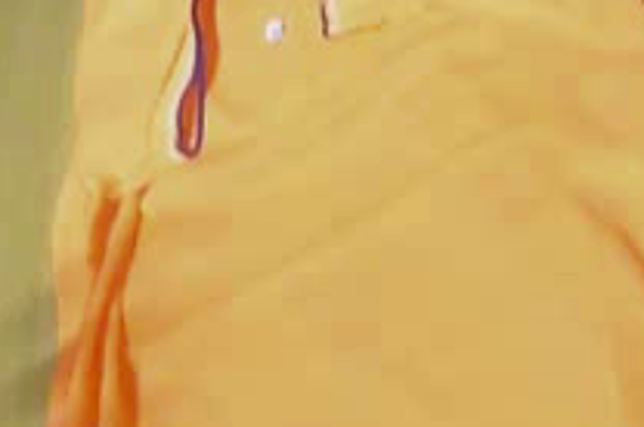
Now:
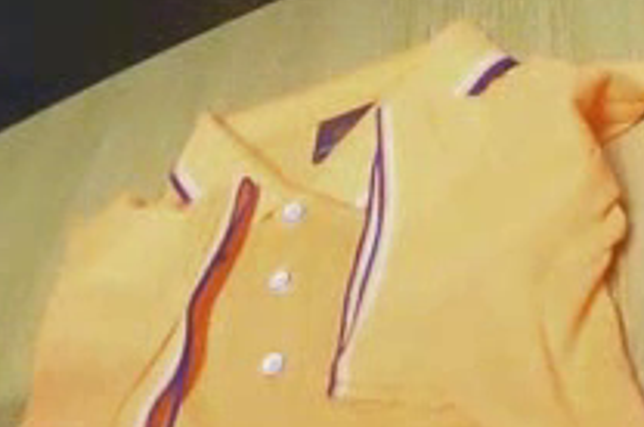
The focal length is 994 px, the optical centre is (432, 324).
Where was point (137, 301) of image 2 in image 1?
[149, 30]
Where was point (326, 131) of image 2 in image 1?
out of view
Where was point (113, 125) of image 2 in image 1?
out of view
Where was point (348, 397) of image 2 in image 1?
[344, 38]
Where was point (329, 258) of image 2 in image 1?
out of view
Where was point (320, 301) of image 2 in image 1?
out of view
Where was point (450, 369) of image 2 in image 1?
out of view
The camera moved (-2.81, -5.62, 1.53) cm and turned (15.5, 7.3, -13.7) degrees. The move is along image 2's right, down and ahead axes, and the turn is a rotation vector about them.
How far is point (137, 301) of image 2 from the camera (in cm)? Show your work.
Match in image 1: (149, 30)
Lens distortion: too large to triangulate
Depth by eye ~ 41.6 cm
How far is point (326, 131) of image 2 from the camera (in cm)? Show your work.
Match in image 1: out of view, so can't triangulate
Depth by eye ~ 46.3 cm
